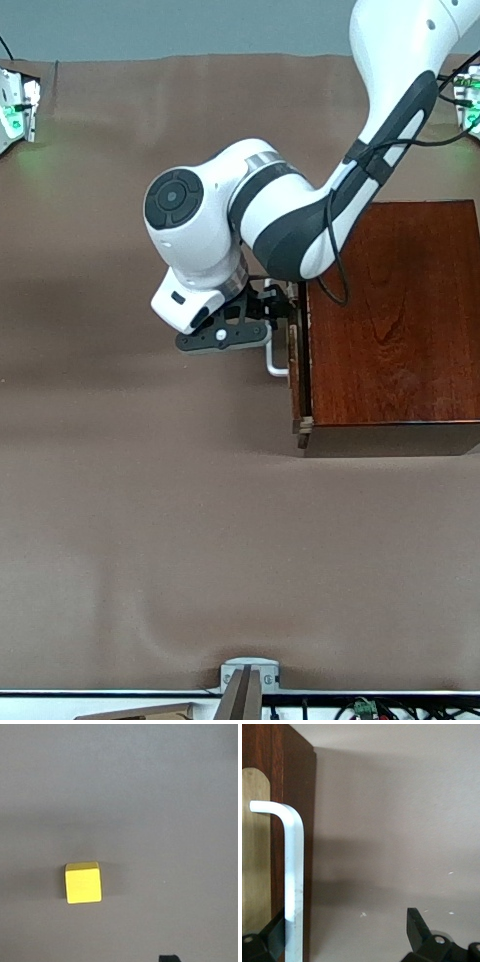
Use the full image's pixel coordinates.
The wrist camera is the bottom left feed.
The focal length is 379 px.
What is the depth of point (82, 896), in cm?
55.1
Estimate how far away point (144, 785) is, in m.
0.567
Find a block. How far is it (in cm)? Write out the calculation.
Pixel: (82, 881)
Opposite edges: (82, 863), (84, 903)
Size in the image = √((84 − 82)² + (903 − 863)²) = 40 px
Physical size ≈ 5.8 cm
Depth = focal length × physical size / size in the image = 379 × 5.8 / 40 = 55.0 cm
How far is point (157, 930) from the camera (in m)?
0.598
